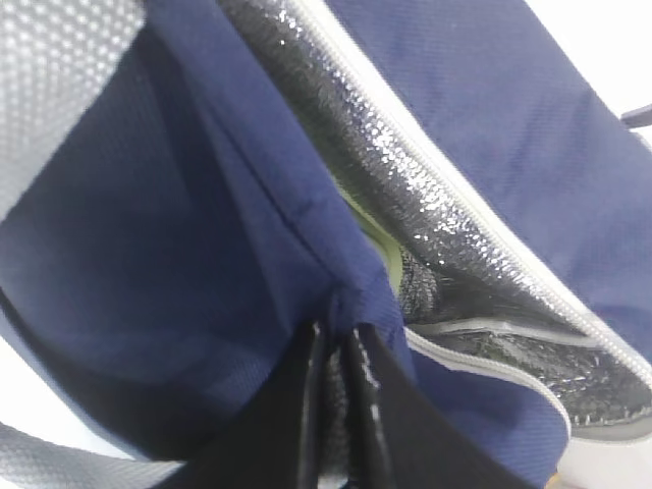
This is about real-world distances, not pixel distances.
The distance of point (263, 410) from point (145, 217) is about 6.2 cm.
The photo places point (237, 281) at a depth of 13.4 cm.
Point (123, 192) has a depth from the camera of 12.1 cm.
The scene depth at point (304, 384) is 9.8 cm.
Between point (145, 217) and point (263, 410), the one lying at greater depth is point (145, 217).
